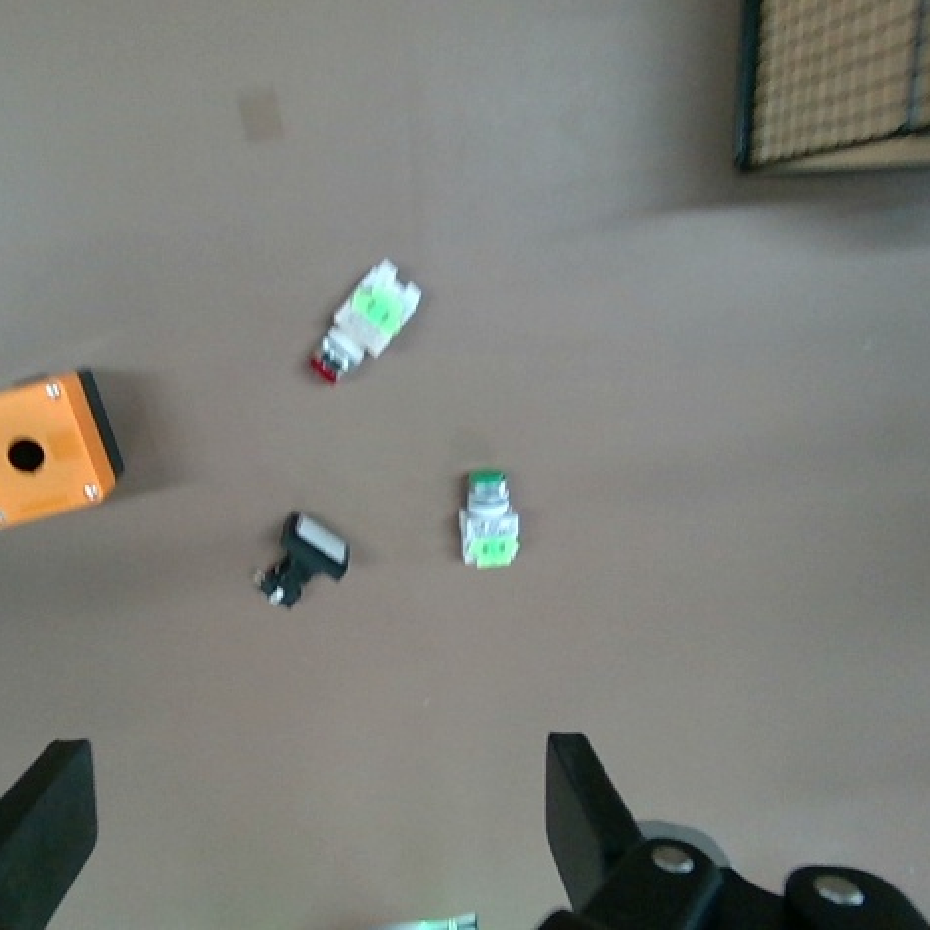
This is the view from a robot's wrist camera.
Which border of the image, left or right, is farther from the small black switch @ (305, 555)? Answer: Right.
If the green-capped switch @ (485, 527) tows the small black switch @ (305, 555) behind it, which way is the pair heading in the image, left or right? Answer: Right.
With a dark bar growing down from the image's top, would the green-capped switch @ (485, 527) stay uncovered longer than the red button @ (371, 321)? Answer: Yes.
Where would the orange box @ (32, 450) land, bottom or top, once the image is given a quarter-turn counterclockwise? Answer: Bottom.
